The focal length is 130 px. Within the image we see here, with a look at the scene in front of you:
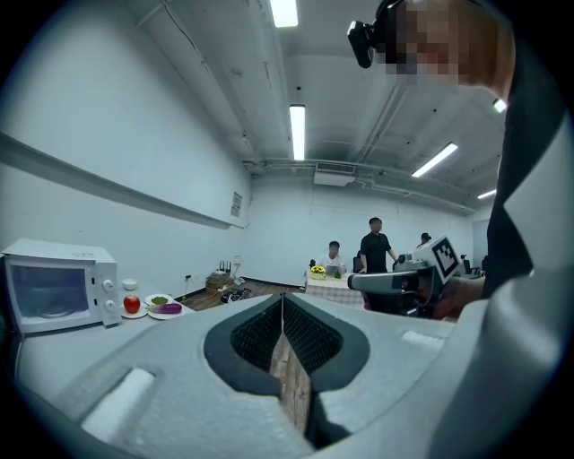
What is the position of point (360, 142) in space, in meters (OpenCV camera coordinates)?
(1.649, -1.820, 2.426)

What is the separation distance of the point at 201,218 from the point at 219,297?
58.77 inches

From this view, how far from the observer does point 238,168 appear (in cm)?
296.1

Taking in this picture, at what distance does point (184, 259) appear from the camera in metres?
1.845

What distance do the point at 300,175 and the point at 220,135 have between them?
231.8 centimetres

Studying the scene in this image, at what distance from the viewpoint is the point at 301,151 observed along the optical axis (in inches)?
89.25

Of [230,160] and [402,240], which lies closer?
[230,160]

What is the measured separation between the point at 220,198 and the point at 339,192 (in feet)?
9.893

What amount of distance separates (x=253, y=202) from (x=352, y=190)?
2.850m

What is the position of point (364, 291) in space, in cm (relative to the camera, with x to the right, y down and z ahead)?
(12.2, 9.8, 17.6)

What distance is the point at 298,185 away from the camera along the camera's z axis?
3.698m

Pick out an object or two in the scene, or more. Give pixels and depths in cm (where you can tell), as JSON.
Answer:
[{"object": "eggplant", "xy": [167, 308], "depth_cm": 45.5}, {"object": "microwave", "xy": [54, 288]}]

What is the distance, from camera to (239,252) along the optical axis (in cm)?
345.8

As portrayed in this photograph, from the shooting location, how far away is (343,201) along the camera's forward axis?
3.509 metres

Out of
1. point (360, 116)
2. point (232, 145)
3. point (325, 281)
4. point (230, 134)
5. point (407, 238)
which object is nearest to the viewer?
point (325, 281)

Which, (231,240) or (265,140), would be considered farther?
(231,240)

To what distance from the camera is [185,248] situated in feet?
6.099

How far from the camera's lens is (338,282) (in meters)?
1.490
